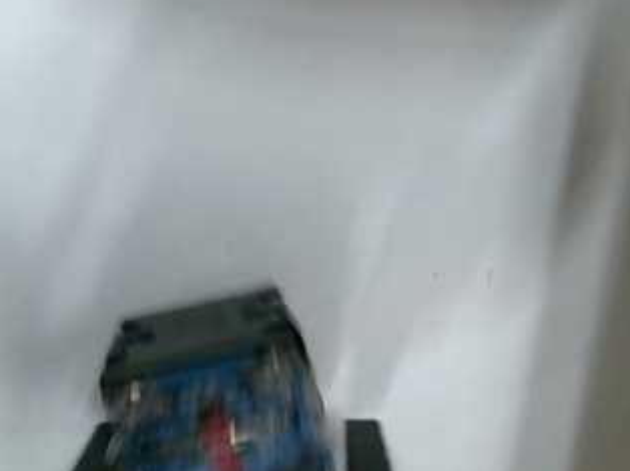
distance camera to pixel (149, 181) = 0.200 metres.
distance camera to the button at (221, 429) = 0.161 metres.
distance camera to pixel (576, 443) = 0.222 metres.
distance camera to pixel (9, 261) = 0.204 metres.
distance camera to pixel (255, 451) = 0.158 metres.
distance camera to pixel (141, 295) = 0.207 metres.
